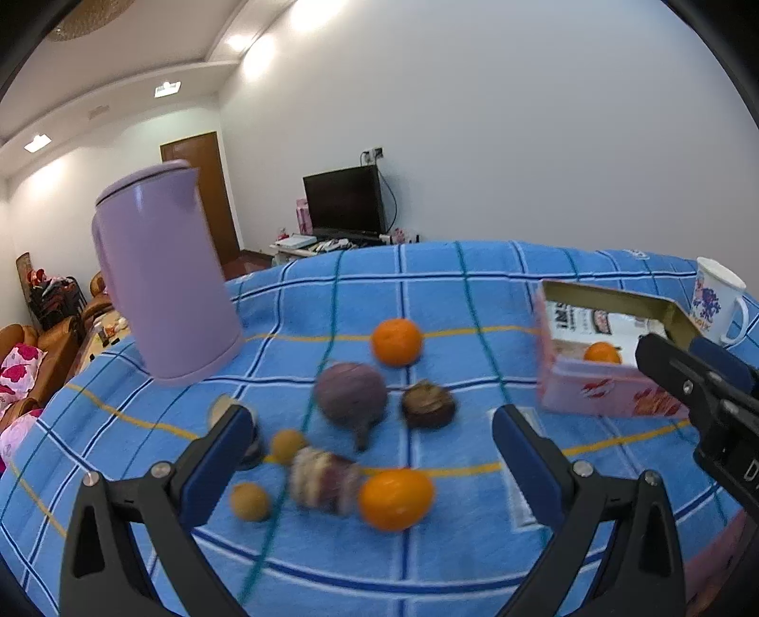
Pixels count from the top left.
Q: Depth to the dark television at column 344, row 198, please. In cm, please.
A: 180.5cm
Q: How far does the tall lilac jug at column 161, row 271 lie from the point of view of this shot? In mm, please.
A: 223mm
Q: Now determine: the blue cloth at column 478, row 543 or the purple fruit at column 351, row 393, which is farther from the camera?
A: The purple fruit
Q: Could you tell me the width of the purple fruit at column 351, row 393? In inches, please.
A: 1.8in
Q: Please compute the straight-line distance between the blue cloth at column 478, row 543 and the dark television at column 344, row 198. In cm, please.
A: 196.1cm
